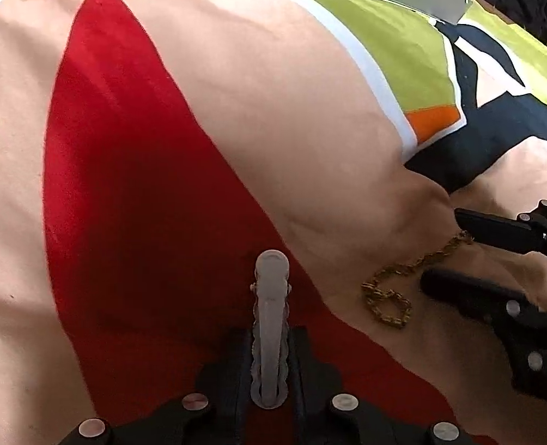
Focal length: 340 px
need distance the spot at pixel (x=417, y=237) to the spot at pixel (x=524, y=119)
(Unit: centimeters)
~21.2 centimeters

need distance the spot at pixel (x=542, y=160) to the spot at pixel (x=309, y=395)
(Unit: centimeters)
~30.9 centimeters

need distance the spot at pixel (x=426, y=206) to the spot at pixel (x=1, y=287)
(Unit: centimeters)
~19.4 centimeters

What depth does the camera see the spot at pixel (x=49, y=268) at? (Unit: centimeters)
Roughly 8.7 centimeters from the viewpoint.

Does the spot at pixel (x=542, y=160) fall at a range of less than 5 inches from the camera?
No.

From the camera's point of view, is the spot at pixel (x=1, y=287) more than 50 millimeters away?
Yes.

